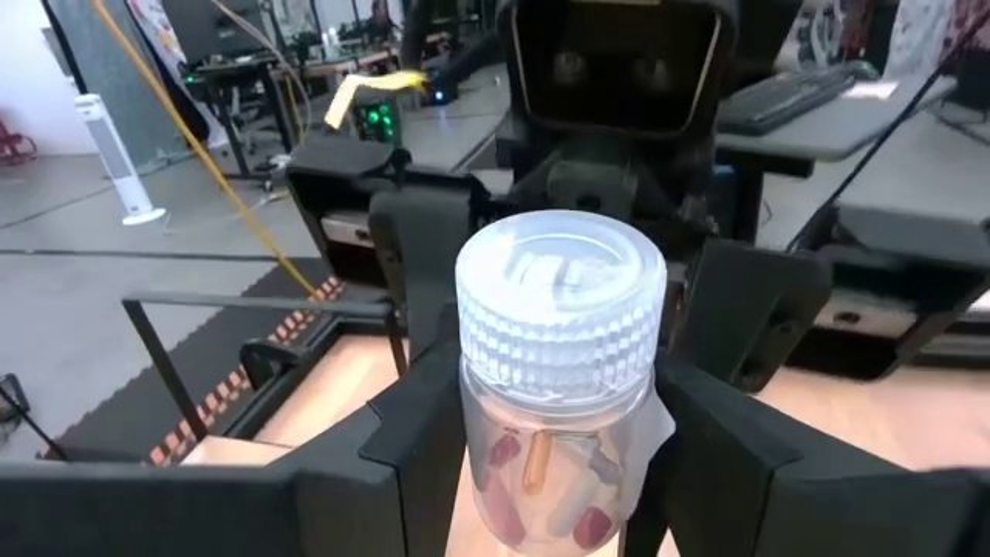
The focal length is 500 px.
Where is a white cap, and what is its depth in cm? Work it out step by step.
Position in the image: (562, 269)
Opposite edges: (460, 311), (661, 311)
Size in pixels = 661 − 460 = 201 px
Real size ≈ 3.1 cm
Depth = focal length × real size ÷ size in pixels = 500 × 3.1 ÷ 201 = 7.7 cm
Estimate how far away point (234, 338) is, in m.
2.15
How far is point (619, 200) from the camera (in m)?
0.14
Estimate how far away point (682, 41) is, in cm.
11.5
